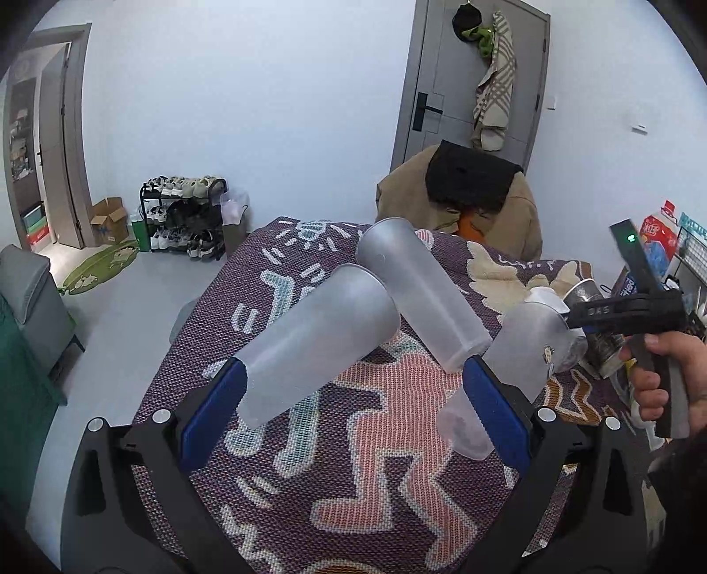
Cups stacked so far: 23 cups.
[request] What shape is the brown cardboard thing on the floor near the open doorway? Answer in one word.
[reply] Box-shaped
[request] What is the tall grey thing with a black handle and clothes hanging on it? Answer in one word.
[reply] Door
[request] Work out which of the patterned rug-covered table at (353, 463) and the jacket at (464, 203) is closer to the camera.
[reply] patterned rug-covered table
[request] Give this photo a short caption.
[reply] Frosted cups on a patterned cloth
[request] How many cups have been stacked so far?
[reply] So far, 23 cups have been stacked.
[request] Depth ordering question: pixel (250, 458) in front of pixel (127, 327) relative to the camera?
[reply] Yes
